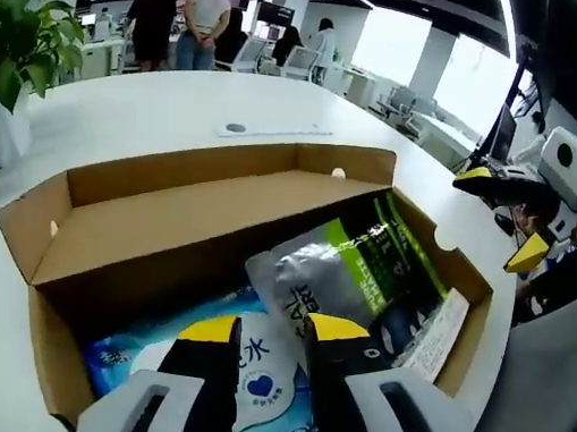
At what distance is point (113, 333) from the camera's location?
4.09 inches

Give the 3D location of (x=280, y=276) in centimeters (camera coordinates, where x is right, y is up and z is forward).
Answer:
(-0.4, -3.5, 13.6)

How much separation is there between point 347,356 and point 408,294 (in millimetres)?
128

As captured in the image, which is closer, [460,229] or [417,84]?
[460,229]

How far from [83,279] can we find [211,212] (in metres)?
0.096

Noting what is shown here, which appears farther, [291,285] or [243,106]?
[243,106]

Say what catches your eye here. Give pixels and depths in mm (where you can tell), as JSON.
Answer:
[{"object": "open cardboard shoe box", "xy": [49, 349]}, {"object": "potted plant", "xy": [0, 54]}, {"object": "white paper", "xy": [437, 338], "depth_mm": 135}]

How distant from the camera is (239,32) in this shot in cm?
197.9

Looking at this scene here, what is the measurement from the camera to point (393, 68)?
4.108m

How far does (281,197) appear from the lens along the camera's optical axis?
19.1cm

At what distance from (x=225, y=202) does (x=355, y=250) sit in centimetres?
10.5

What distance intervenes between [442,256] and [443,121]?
4939 millimetres

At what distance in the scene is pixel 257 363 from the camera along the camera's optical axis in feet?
0.422

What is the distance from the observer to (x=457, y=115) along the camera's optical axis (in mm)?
3474

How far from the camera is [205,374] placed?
0.205ft

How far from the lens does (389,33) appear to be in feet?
12.646

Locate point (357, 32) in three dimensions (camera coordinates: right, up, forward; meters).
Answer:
(1.754, 4.393, 4.356)
